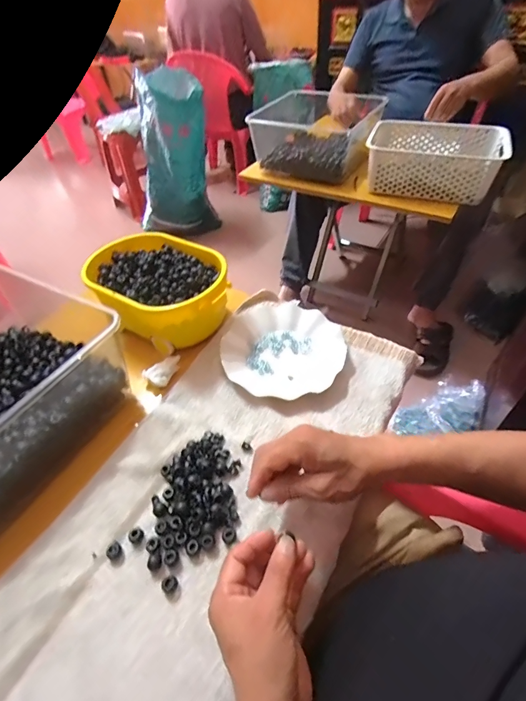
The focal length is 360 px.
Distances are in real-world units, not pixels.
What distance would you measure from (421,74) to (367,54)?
21.5 centimetres

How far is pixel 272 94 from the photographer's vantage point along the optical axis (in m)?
1.61

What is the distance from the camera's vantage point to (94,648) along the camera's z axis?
13.11 inches

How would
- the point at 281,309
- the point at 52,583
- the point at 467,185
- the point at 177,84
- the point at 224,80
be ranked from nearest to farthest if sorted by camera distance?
the point at 52,583 < the point at 281,309 < the point at 467,185 < the point at 177,84 < the point at 224,80

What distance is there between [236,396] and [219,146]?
2349 millimetres

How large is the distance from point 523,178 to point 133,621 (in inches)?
75.76

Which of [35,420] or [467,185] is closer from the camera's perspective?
[35,420]

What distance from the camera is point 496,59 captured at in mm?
1273

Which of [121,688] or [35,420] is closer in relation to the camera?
[121,688]

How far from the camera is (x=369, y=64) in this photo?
134.1 centimetres

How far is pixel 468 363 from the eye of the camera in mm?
1436

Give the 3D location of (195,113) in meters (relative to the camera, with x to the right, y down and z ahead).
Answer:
(-0.266, -0.939, 1.439)

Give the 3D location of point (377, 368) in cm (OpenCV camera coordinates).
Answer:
(16.9, 2.6, 53.9)

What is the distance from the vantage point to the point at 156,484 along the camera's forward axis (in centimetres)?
43.3

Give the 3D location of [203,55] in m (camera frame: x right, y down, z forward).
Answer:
(-0.267, -1.330, 1.640)

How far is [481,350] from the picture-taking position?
1.37 m

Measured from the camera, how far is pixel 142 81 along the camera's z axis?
4.551ft

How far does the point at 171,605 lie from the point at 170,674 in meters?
0.05

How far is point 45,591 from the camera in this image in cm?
37.1

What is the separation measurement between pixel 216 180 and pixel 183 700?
2457 millimetres

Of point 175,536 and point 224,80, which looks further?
point 224,80

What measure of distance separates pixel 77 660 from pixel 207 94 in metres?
2.12

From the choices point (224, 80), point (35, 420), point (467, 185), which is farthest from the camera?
point (224, 80)
